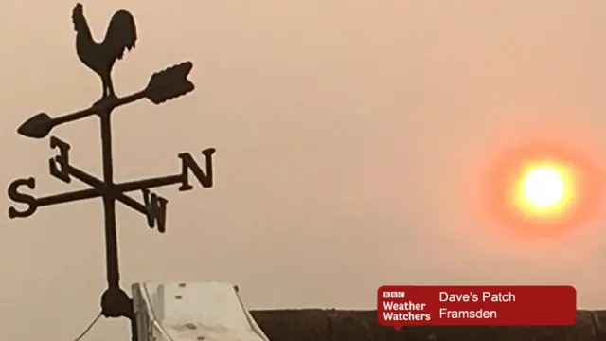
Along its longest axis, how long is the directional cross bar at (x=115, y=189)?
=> ~38 centimeters.
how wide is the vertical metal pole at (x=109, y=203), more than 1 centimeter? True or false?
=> True.
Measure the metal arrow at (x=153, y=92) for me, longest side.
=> ~34 centimeters.
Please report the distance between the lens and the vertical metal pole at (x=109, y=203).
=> ~260 centimeters.
